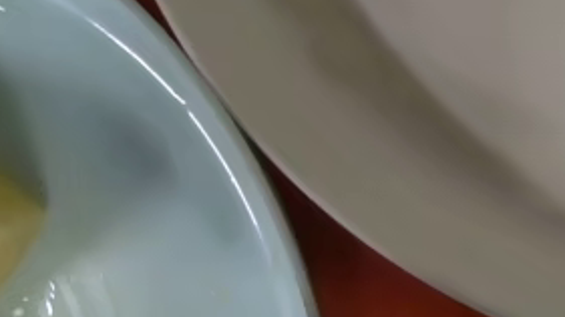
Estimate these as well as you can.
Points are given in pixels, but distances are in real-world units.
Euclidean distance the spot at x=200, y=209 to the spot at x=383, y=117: 3.5cm
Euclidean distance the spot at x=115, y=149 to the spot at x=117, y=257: 2.1cm
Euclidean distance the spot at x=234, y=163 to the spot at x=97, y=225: 3.5cm
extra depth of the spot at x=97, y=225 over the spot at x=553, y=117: 2.3cm
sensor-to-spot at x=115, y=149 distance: 11.9cm
